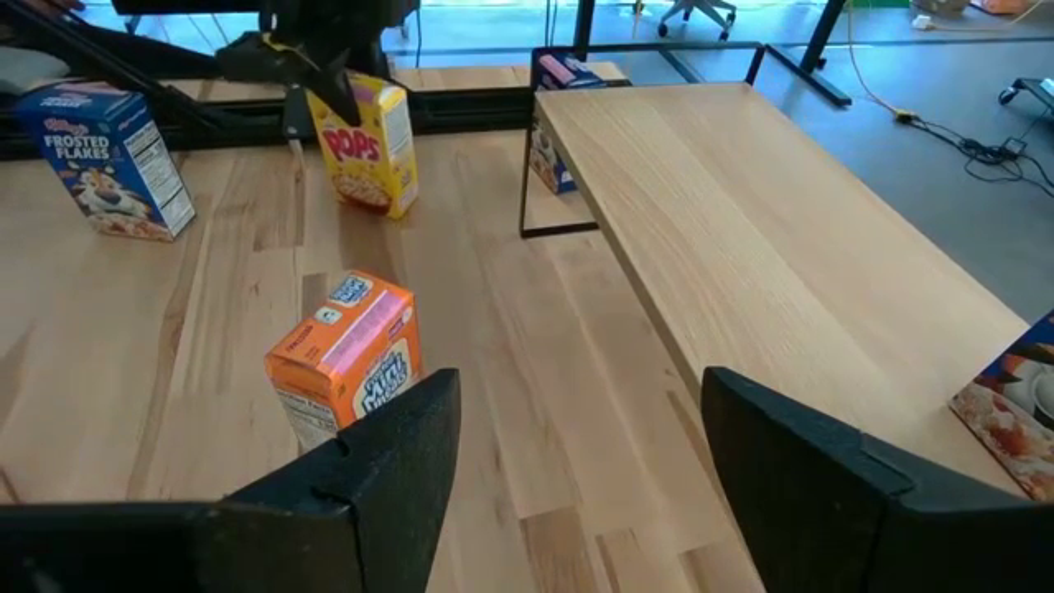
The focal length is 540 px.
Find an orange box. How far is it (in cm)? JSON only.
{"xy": [346, 361], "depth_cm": 26.1}
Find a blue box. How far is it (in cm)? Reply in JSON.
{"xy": [565, 73], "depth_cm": 50.8}
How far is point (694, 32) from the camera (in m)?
3.332
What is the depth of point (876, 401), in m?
0.240
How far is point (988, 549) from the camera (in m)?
0.046
